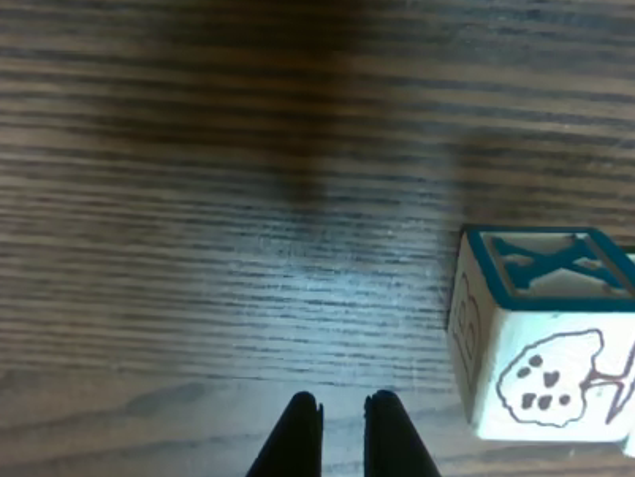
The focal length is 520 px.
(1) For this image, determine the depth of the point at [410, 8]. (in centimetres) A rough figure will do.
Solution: 9 cm
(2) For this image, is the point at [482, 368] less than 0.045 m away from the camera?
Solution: no
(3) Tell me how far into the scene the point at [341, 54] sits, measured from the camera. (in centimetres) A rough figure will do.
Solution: 9 cm
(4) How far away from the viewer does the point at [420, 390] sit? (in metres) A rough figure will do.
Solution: 0.13 m
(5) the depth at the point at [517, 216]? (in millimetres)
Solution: 105 mm
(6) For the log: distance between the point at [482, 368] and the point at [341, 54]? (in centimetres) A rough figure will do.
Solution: 6 cm
